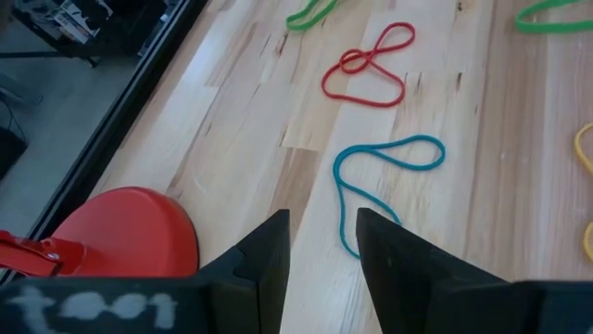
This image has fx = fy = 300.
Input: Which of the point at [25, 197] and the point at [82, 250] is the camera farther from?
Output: the point at [25, 197]
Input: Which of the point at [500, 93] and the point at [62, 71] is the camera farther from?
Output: the point at [62, 71]
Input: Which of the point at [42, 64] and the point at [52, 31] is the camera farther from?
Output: the point at [42, 64]
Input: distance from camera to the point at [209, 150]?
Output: 0.27 m
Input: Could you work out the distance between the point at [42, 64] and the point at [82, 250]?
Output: 3.27 m
